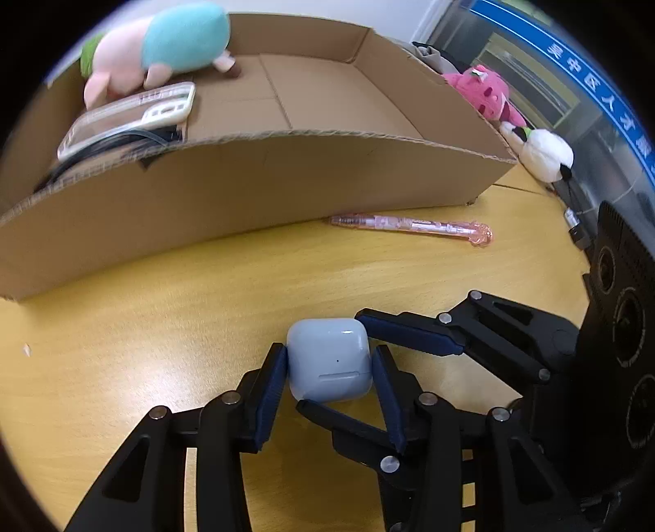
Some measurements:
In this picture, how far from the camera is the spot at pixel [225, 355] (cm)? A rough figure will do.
12

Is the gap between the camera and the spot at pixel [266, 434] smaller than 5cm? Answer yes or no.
No.

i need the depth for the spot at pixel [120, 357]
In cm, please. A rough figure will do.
10

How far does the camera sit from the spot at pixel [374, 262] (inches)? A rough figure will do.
7

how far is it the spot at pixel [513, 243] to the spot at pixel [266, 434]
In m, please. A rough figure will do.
0.31

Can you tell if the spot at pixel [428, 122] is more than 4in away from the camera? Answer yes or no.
Yes.

